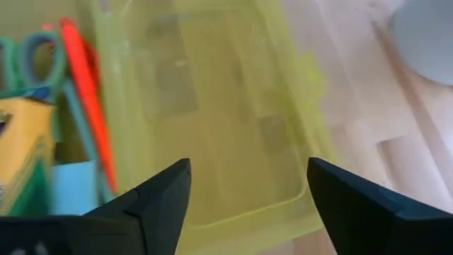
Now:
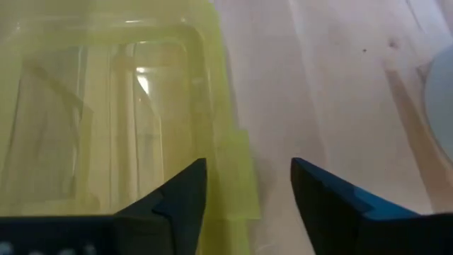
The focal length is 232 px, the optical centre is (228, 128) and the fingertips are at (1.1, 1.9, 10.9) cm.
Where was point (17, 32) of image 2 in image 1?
[126, 7]
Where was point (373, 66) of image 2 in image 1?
[363, 18]
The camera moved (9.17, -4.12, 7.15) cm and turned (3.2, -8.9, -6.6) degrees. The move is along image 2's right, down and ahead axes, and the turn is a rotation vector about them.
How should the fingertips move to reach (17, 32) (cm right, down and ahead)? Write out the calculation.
Same point in image 1: (126, 7)
Lens distortion: small
Without the rotation = (126, 7) rotated by (-3.2, 8.9, 6.6) degrees = (181, 20)
Shift in x = 181 - 17 = 164 px
Pixels from centre = 181 - 228 = -47 px
Depth = (focal length * move right - pixels from centre * move ahead) / shift = (232 * 9.17 - (-47) * 7.15) / 164 = (2127.44 - (-336.05)) / 164 = 2463.49 / 164 = 15.0 cm
Right of the camera: about -13.8 cm
Down from the camera: about -6.4 cm
Offset = (right, down, depth) - fingertips = (-13.8, -6.4, 15.0) - (1.1, 1.9, 10.9) = (-14.9, -8.3, 4.1) cm
Would the fingertips close on that exact spot? no
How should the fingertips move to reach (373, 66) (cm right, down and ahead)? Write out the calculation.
Same point in image 1: (363, 18)
Lens distortion: small
Without the rotation = (363, 18) rotated by (-3.2, 8.9, 6.6) degrees = (425, 42)
Shift in x = 425 - 373 = 52 px
Pixels from centre = 425 - 228 = 197 px
Depth = (focal length * move right - pixels from centre * move ahead) / shift = (232 * 9.17 - 197 * 7.15) / 52 = (2127.44 - 1408.55) / 52 = 718.89 / 52 = 13.8 cm
Right of the camera = (x - centre x) * depth / focal length = (373 - 228) * 13.8 / 232 = 8.6 cm
Down from the camera = (y - centre y) * depth / focal length = (66 - 128) * 13.8 / 232 = -3.7 cm
Offset = (right, down, depth) - fingertips = (8.6, -3.7, 13.8) - (1.1, 1.9, 10.9) = (7.5, -5.6, 2.9) cm
Would the fingertips close on that exact spot? no
